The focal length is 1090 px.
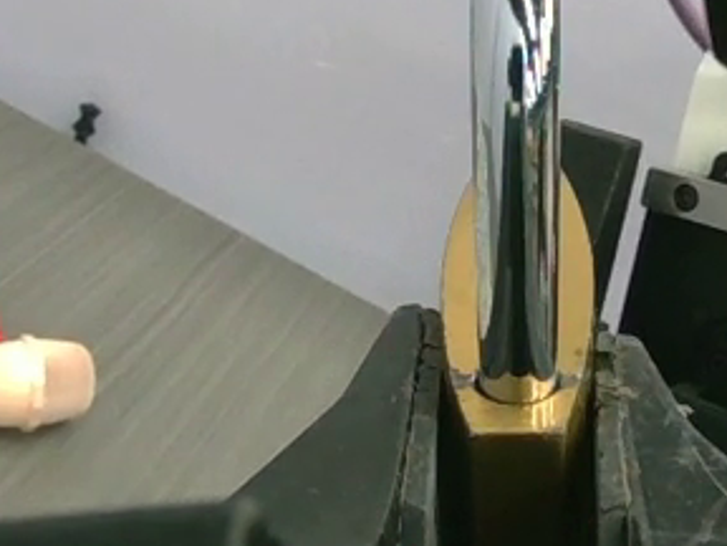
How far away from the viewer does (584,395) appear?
0.109 m

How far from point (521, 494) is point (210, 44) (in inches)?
30.36

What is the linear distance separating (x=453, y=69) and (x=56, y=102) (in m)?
0.325

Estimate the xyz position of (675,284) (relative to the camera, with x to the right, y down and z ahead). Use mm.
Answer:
(68, 3, 232)

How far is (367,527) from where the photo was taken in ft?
0.258

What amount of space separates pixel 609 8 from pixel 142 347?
1.237 feet

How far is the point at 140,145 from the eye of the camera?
0.899 metres

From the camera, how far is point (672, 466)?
3.63 inches

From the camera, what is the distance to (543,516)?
4.09 inches

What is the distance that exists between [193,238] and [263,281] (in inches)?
2.36

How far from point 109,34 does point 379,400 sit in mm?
806

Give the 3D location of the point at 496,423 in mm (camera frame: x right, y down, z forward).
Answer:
(13, 14, 102)

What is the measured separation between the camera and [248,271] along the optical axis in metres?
0.813

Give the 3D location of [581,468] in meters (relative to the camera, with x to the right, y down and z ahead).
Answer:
(0.022, 0.020, 0.108)

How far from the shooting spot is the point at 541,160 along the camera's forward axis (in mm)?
97

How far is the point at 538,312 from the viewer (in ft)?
0.334

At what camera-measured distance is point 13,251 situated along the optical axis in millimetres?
739
